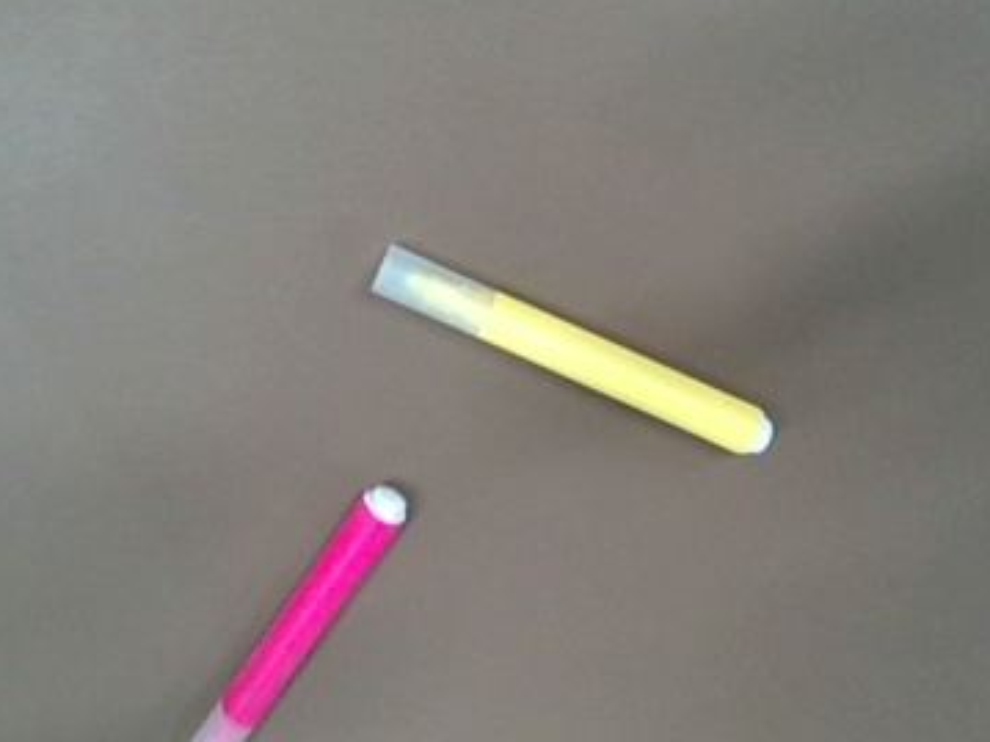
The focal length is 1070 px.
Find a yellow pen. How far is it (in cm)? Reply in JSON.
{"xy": [406, 279], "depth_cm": 31.9}
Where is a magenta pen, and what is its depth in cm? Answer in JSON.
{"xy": [365, 539], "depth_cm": 34.5}
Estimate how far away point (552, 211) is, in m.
0.321
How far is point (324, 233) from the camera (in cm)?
32.3
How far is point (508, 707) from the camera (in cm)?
37.4
